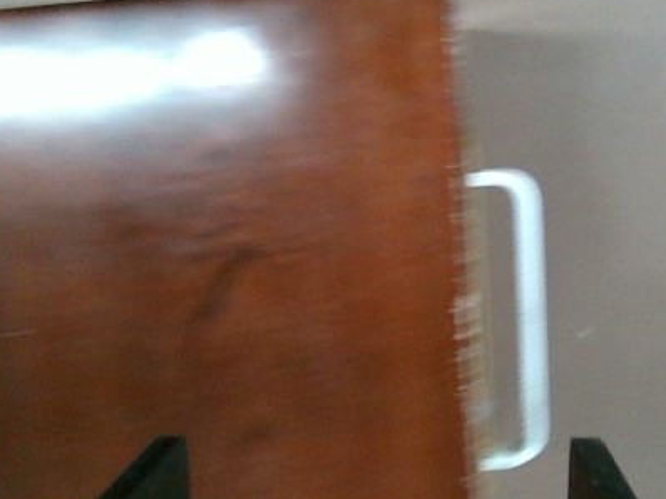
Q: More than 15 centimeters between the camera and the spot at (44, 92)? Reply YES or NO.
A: YES.
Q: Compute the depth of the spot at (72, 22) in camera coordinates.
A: Approximately 29.9 centimeters.
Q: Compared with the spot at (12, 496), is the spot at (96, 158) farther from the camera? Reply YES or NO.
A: NO.
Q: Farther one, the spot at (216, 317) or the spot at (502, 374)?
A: The spot at (502, 374), by depth.
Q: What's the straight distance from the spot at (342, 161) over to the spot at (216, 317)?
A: Somewhere around 9.5 centimeters.
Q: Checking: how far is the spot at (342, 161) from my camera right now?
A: I'd estimate 28.5 centimeters.
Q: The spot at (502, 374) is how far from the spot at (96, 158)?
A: About 34.0 centimeters, straight-line.
